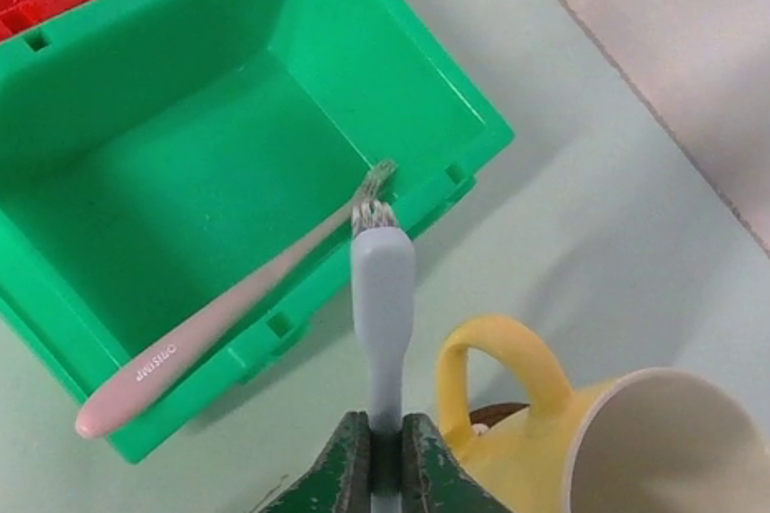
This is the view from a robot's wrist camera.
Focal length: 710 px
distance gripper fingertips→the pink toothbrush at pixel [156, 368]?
0.108 m
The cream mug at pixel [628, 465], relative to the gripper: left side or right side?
right
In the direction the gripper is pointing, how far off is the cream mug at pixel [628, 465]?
0.041 m
